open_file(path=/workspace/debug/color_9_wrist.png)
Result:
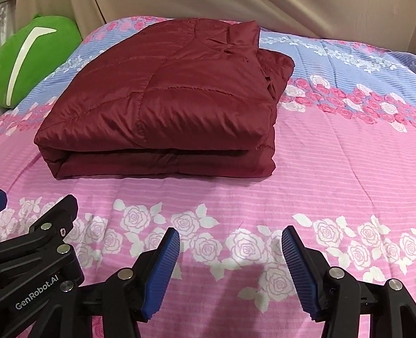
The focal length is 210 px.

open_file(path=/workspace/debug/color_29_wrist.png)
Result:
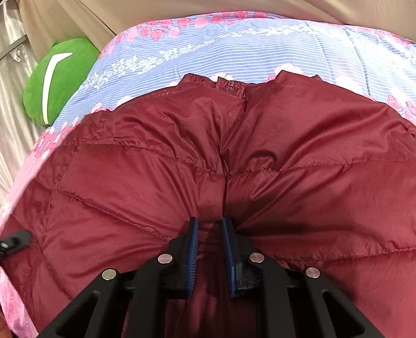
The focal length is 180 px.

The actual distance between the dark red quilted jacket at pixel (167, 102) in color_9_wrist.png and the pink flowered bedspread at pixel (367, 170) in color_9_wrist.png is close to 21.1cm.
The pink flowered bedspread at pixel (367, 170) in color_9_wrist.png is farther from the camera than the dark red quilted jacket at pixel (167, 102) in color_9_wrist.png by 4.0cm.
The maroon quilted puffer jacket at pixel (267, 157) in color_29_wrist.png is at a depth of 11.9cm.
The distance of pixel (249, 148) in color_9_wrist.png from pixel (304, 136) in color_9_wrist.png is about 11.8cm.
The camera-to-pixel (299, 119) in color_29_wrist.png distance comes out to 11.5cm.
